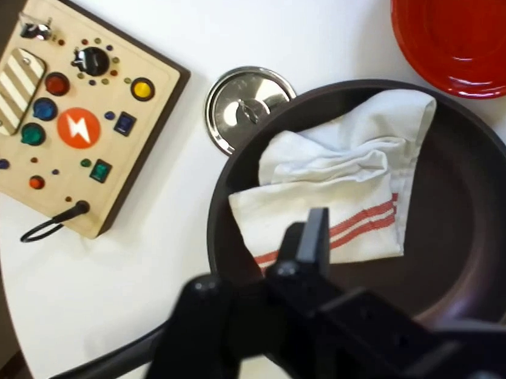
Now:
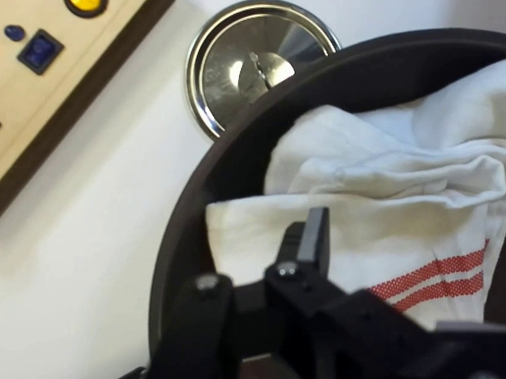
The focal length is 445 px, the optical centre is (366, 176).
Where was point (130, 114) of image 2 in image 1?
[178, 147]
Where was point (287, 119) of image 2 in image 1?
[265, 141]
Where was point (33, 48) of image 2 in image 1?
[120, 122]
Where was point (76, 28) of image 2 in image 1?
[141, 107]
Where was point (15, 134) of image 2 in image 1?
[120, 170]
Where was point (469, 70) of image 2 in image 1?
[364, 98]
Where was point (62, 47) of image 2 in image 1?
[135, 119]
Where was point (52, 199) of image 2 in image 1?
[145, 201]
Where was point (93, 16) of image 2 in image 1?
[148, 99]
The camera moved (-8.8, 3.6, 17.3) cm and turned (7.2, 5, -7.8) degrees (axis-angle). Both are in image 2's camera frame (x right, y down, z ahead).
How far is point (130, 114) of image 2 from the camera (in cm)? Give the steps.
In image 1: (178, 147)
Lens distortion: small
Corrected for the turn = (178, 147) rotated by (-7.2, -5, 7.8) degrees = (133, 174)
Disparity in y = 174 - 114 = 60 px
Pixels from centre = 174 - 176 = -2 px
Depth = (focal length * move down - pixels from centre * move ahead) / disparity = (445 * 3.6 - (-2) * 17.3) / 60 = (1602 - (-34.6)) / 60 = 1636.6 / 60 = 27.3 cm
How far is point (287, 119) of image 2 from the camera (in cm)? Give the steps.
In image 1: (265, 141)
Lens distortion: small
Corrected for the turn = (265, 141) rotated by (-7.2, -5, 7.8) degrees = (226, 180)
Disparity in x = 226 - 287 = -61 px
Pixels from centre = 226 - 366 = -140 px
Depth = (focal length * move right - pixels from centre * move ahead) / disparity = (445 * (-8.8) - (-140) * 17.3) / (-61) = (-3916 - (-2422)) / (-61) = -1494 / (-61) = 24.5 cm
